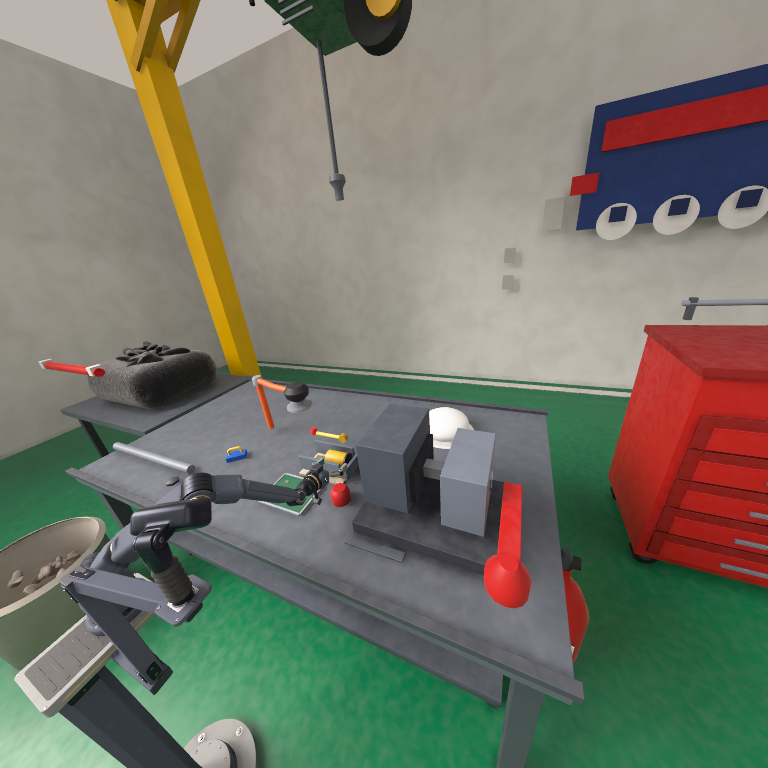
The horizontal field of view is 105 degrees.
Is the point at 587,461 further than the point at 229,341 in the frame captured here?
No

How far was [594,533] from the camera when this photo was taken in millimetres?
1910

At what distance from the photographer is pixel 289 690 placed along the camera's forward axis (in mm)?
1349

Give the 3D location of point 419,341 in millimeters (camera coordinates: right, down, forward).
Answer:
(539, -645, 4424)

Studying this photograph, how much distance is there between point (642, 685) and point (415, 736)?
998mm

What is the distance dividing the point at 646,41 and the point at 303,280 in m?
4.414

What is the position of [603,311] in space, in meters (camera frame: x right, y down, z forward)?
(2.527, -0.835, 3.356)

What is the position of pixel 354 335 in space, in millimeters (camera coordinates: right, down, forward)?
(-490, -806, 4846)

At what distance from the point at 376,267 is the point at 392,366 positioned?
153.3 centimetres

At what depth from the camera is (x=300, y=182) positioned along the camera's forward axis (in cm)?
415.4

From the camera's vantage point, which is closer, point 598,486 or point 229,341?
point 598,486

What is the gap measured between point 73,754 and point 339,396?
1.980 meters

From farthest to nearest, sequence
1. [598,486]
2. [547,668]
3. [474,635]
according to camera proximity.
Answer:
[598,486]
[474,635]
[547,668]

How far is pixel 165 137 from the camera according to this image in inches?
95.23

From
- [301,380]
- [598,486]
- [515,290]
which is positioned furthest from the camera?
[301,380]

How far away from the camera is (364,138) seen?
3.607 metres

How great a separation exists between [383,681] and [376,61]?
532.2 cm

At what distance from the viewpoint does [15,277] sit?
134.35 inches

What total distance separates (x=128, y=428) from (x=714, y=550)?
154.06 inches

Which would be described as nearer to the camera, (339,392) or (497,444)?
(497,444)

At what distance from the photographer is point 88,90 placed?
3827 millimetres

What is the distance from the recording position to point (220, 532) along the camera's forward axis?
109.0 cm

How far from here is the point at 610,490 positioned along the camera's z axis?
2.212 m
